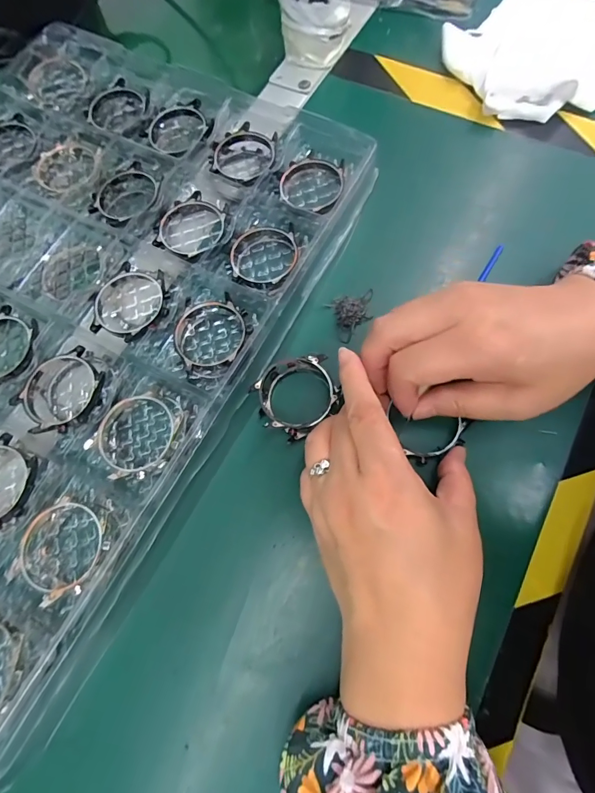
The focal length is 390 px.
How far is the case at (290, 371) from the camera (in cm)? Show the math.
Edge pixels: (260, 417), (331, 377)
Real size ≈ 5.1 cm
Size in pixels = sqrt((331 - 260)^2 + (417 - 377)^2) = 81 px
Distance = focal length * real size / size in pixels = 390 * 5.1 / 81 = 24.6 cm
